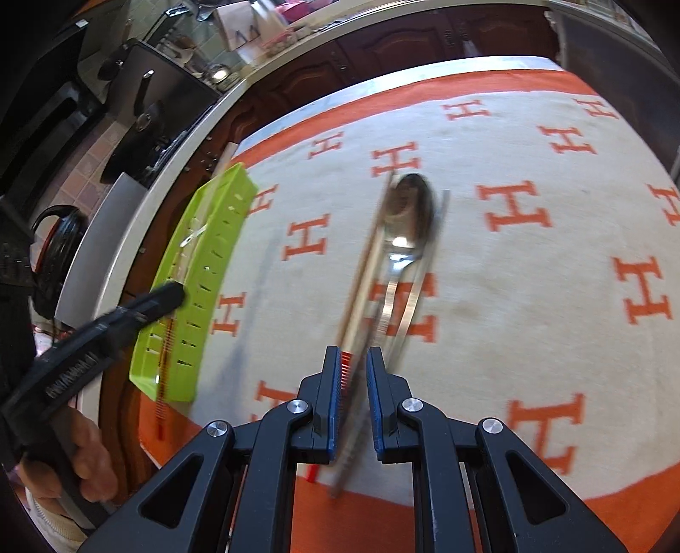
Input: hey which is further back, the metal spoon at <408, 221> or the point at <517, 254>
Output: the metal spoon at <408, 221>
Input: What's the camera depth reading for the point at <324, 346>?
Output: 177 millimeters
Input: what is distance of the point at <491, 411> to the camera
Output: 113 millimeters
Input: Estimate depth: the point at <360, 130>.
Output: 274 millimeters
